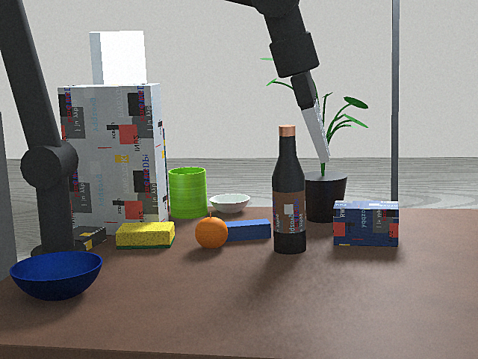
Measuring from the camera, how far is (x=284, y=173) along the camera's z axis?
1241mm

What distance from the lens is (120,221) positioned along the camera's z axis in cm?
142.4

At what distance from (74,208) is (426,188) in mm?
3611

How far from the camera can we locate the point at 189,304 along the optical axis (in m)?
1.05

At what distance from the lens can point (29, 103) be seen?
3.831ft

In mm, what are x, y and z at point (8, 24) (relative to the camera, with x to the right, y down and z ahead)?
(-378, -254, 1145)

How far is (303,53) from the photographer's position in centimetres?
108.2

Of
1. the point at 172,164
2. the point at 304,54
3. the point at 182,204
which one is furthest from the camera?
the point at 172,164

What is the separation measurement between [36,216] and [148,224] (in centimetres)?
315.9

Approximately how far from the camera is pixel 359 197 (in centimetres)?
450.6

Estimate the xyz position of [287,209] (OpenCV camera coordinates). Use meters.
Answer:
(0.086, 0.053, 1.250)

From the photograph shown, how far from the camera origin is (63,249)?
1222 mm

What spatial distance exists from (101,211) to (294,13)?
600mm

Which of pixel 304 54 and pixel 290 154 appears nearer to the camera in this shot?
pixel 304 54

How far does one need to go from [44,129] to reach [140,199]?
28.8 cm

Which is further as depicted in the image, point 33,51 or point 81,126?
point 81,126

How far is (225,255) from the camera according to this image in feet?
4.19
